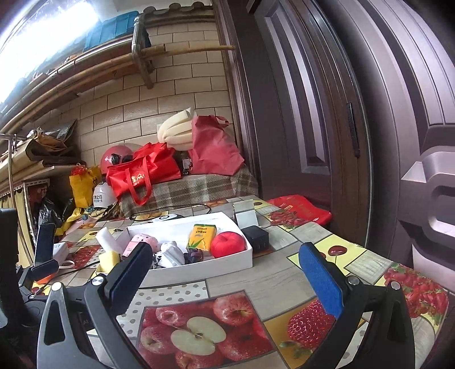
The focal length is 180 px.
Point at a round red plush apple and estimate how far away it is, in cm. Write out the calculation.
Location: (226, 243)
Edges: (210, 247), (244, 239)
Apparent span = √((244 − 210)² + (247 − 239)²) = 35 px
Physical span ≈ 6.5 cm
Distance from the camera = focal length × physical span ÷ apparent span = 180 × 6.5 ÷ 35 = 33.4 cm
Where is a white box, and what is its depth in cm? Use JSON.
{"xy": [177, 230], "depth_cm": 47.4}
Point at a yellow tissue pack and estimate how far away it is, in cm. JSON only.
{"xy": [202, 233], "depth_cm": 36.6}
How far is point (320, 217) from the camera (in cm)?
63.3
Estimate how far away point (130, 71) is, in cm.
90.5
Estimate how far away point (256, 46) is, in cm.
77.9
